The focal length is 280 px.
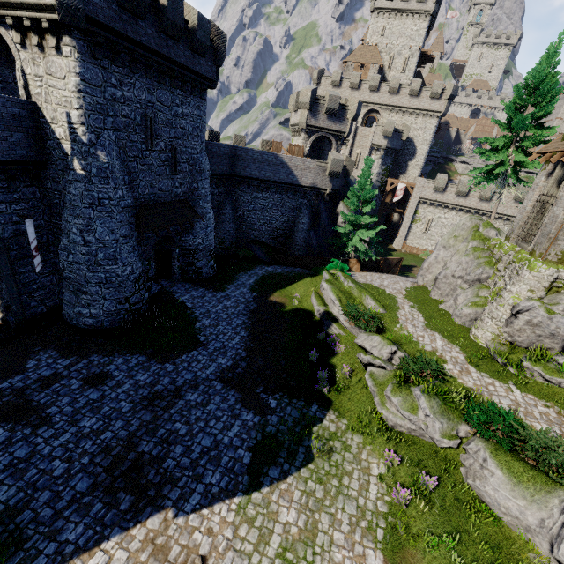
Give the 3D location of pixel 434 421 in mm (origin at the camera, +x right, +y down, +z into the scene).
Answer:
(5867, 5359, 10820)

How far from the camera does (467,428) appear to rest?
1115 cm

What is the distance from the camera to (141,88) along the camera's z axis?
14.9m

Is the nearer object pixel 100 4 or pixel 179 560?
pixel 179 560

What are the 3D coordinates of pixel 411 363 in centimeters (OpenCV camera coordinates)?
(630, 398, 1377)

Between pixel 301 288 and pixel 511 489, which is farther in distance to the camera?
pixel 301 288

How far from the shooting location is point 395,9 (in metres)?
48.8

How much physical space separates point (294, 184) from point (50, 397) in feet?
83.3

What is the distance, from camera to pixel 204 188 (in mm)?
22016

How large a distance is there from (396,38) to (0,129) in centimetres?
6234

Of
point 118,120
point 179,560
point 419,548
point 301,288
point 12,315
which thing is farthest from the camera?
point 301,288

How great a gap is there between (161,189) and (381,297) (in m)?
16.7

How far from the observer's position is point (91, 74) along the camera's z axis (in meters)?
12.4

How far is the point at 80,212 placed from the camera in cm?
1416

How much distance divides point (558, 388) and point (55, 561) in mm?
19375

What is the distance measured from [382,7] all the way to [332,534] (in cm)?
7059

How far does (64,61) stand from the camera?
11906 millimetres

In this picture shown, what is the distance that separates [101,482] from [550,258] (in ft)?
73.5

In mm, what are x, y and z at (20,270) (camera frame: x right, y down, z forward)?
(-13797, -582, 14891)

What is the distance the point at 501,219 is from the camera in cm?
3962

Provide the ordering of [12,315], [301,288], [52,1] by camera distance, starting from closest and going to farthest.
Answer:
[52,1] < [12,315] < [301,288]

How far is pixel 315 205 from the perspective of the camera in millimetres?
31125

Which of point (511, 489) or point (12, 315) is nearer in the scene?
point (511, 489)
